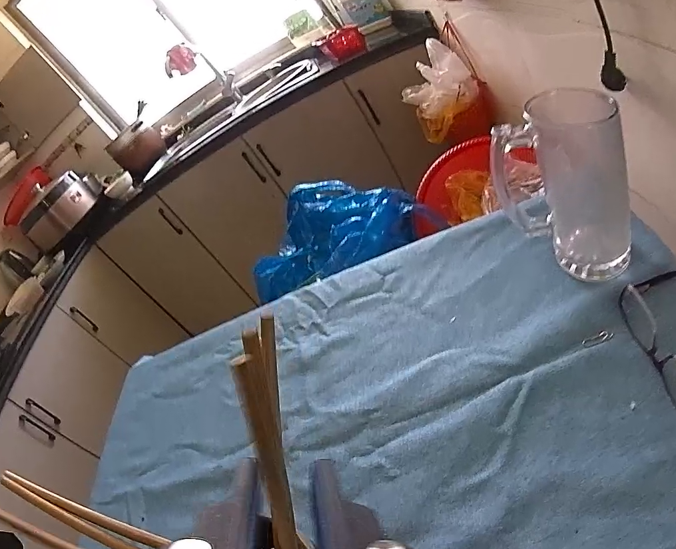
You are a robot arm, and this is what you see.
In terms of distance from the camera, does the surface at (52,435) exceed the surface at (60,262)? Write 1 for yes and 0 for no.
0
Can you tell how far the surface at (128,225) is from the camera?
1.39 m.
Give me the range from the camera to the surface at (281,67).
1.54 m.
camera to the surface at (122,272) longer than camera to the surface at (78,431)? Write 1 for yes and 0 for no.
1
